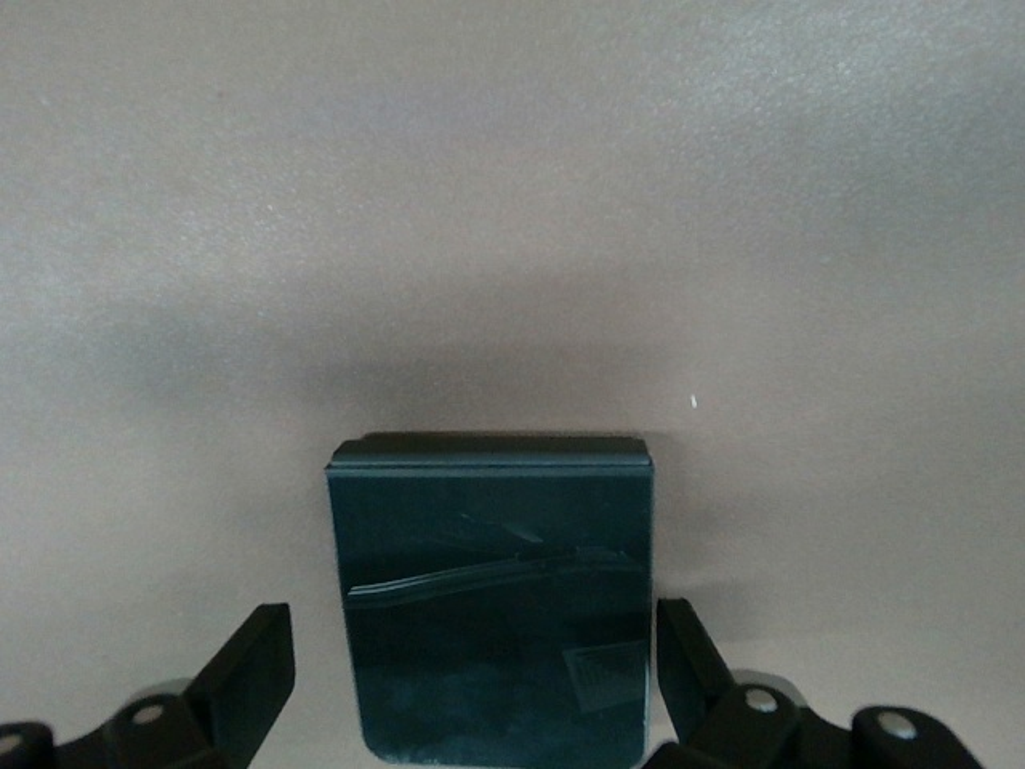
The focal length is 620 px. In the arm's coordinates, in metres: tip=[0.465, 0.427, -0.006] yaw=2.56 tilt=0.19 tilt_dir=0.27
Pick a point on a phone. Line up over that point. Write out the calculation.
Phone: at (489, 595)
Going straight down, the gripper lands at: (475, 612)
Offset right in the image ≈ 0.008 m
Offset up in the image ≈ 0.019 m
Image right, in the arm's axes = (cos(yaw), sin(yaw)) = (cos(2.56), sin(2.56)) = (-0.836, 0.549)
Image up, in the arm's axes = (-sin(yaw), cos(yaw)) = (-0.549, -0.836)
Move = offset right · image right + offset up · image up = 0.008 · (-0.836, 0.549) + 0.019 · (-0.549, -0.836) = (-0.017, -0.011) m
Target = tip + move = (0.465, 0.427) + (-0.017, -0.011) = (0.448, 0.416) m
Distance to move = √((-0.017)² + (-0.011)²) = 0.02025 m
Already lined up (within 0.02 m)? 0.02025 ≥ 0.02, so no
